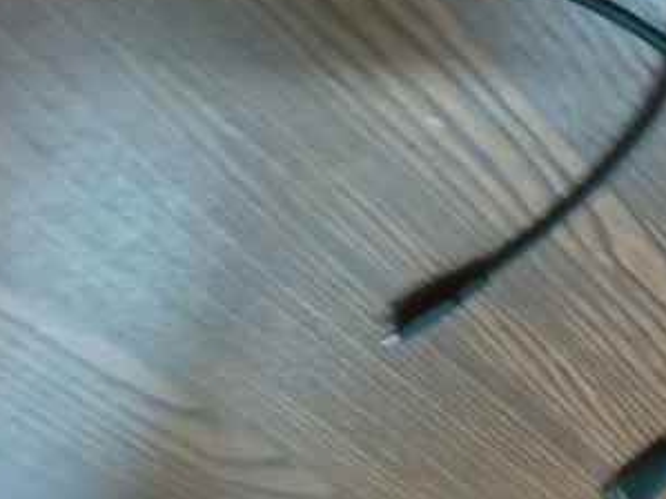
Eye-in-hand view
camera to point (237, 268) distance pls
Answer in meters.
About 0.240 m
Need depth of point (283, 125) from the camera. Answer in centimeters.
About 21.2 cm
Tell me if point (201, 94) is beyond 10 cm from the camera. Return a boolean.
True
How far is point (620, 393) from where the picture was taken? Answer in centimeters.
About 25.3 cm
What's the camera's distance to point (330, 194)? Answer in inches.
About 8.8 in
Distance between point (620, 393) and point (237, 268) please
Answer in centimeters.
About 14.4 cm
